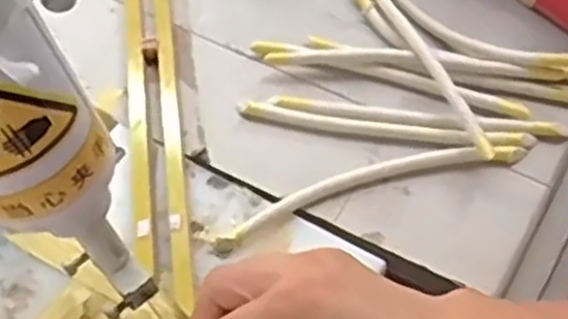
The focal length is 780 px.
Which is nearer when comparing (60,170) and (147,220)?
(60,170)

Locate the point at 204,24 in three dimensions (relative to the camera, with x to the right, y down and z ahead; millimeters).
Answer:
(-55, -96, 561)

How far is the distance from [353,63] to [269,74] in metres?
0.057

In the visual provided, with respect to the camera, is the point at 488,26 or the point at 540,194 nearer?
the point at 540,194

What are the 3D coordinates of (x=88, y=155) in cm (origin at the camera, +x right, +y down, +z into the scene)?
(-7.4, -0.3, 32.2)

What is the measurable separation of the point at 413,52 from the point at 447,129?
0.059 m

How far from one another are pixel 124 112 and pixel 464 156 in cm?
22.2

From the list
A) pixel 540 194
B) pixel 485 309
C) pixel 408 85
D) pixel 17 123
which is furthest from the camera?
pixel 408 85

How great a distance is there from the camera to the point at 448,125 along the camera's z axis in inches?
18.72

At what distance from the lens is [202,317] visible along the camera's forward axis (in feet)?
1.364

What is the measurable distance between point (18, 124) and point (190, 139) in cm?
23.2

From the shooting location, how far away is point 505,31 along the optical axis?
0.526 meters

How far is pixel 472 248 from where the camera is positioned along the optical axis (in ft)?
1.458

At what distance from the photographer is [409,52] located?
0.500 m

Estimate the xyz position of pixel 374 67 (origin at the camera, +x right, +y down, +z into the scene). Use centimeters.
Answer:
(5.9, -6.0, 50.9)

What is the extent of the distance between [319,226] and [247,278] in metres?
0.075

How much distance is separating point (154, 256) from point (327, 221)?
9.9 centimetres

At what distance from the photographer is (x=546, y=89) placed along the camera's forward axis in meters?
0.478

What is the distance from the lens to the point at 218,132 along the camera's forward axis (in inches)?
20.08

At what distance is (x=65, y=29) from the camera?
22.56 inches

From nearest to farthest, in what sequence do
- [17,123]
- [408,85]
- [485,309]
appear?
[17,123], [485,309], [408,85]

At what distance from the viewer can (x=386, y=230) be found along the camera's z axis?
0.455m
